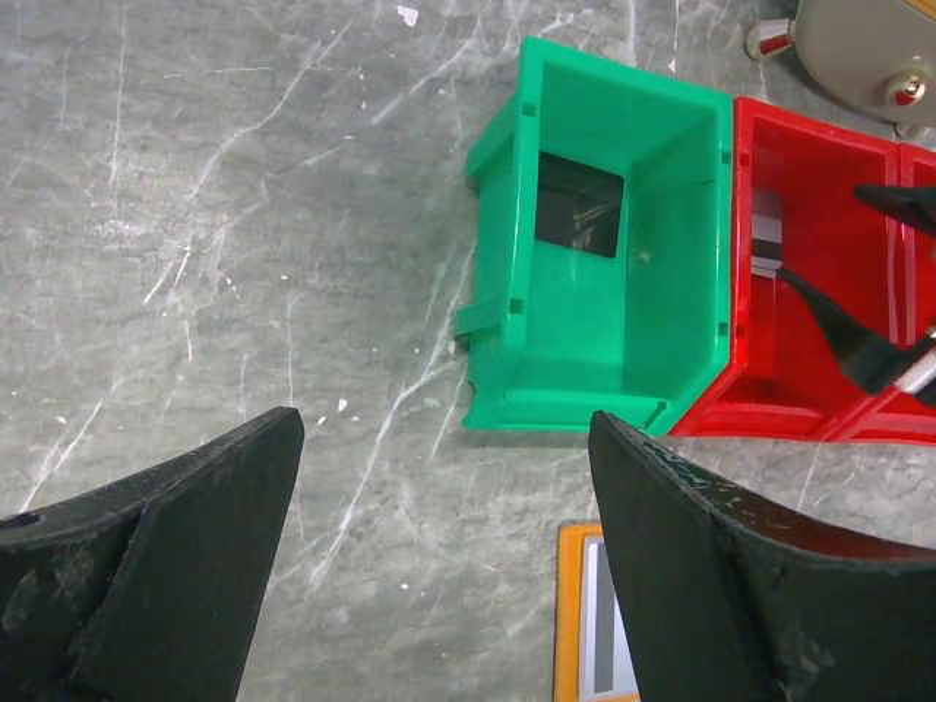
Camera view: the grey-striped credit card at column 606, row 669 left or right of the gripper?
Right.
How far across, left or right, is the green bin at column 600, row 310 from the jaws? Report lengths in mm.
78 millimeters to the right.
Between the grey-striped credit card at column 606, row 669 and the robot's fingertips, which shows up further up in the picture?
The robot's fingertips.
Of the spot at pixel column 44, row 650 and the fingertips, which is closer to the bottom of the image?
The spot at pixel column 44, row 650.
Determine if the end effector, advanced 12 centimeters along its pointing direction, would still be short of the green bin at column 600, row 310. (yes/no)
Yes.
